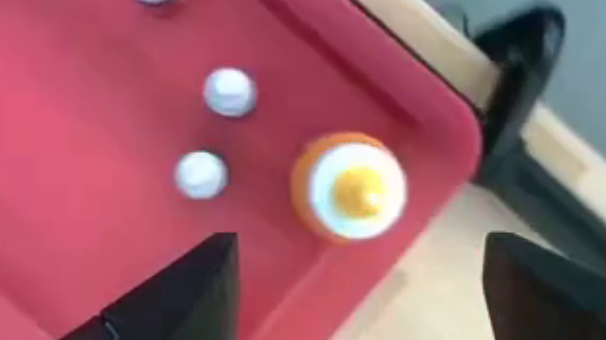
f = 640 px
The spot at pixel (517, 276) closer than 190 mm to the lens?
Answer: yes
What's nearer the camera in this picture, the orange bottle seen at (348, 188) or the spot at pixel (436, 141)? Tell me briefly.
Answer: The orange bottle seen at (348, 188) is nearer.
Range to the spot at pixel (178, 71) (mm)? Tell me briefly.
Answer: Maybe 274 mm.
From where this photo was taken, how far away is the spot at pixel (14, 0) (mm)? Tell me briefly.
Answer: Around 269 mm.
